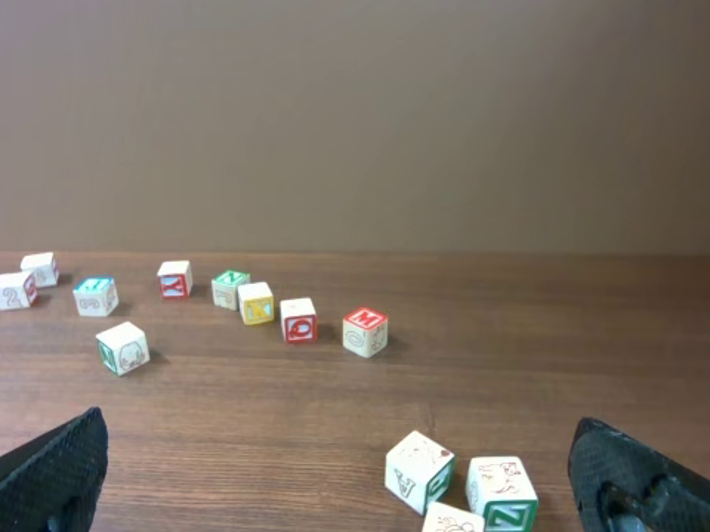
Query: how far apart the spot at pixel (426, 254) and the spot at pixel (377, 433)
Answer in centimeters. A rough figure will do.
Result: 33 centimeters
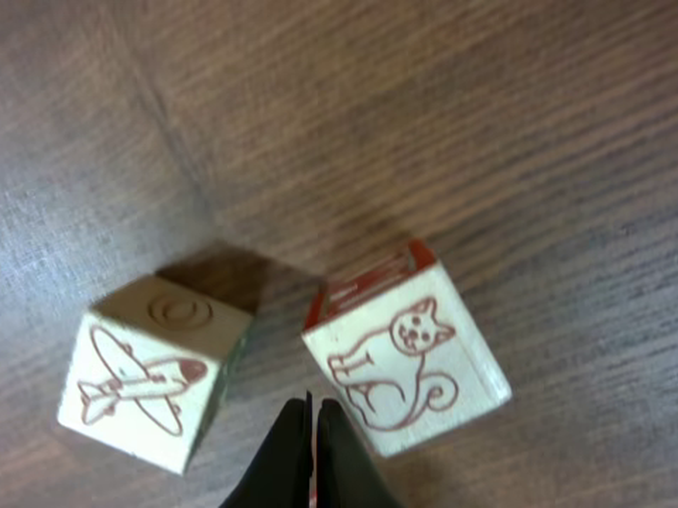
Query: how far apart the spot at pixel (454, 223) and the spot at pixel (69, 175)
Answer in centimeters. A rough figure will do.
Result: 10 centimeters
